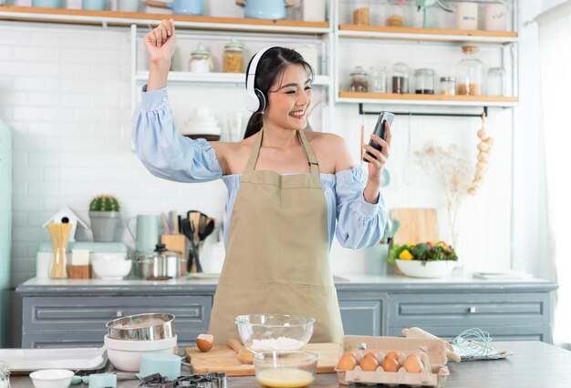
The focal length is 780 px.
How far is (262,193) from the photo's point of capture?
9.78ft

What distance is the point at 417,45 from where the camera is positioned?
569cm

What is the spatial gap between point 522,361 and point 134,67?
3.32 metres

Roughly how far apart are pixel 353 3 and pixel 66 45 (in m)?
2.05

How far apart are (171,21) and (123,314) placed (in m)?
2.42

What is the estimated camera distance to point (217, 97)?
541 cm

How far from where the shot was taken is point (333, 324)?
9.74 ft

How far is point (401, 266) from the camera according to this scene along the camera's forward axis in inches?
204

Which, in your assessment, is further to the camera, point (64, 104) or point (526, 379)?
point (64, 104)

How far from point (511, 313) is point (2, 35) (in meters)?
3.81

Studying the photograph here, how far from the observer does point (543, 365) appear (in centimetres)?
252

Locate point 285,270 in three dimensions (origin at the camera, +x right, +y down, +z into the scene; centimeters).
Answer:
(0, 29, 293)

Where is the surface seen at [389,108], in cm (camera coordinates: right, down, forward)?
(76, -62, 567)

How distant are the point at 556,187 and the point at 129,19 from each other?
3091 millimetres

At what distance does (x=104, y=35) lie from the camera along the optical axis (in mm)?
5297

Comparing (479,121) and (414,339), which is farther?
(479,121)

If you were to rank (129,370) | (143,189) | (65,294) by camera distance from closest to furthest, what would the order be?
(129,370) < (65,294) < (143,189)

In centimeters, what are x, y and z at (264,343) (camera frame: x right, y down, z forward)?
(-6, 45, 232)

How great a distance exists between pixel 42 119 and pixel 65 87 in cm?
26

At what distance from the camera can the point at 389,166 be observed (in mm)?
5637

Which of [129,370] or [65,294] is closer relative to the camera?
[129,370]

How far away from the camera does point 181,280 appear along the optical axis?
4.89 meters

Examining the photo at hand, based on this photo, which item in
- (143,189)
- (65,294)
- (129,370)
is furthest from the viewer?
(143,189)
